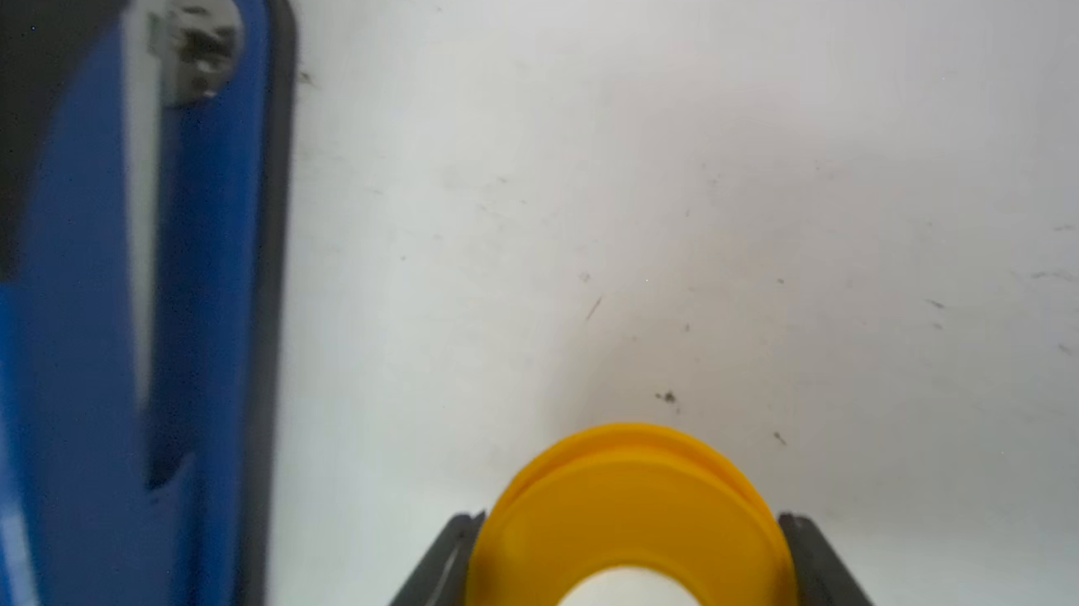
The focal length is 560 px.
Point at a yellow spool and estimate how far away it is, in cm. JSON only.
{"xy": [628, 495], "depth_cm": 8.1}
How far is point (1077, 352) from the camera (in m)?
0.128
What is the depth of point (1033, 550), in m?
0.123
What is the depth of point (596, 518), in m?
0.081
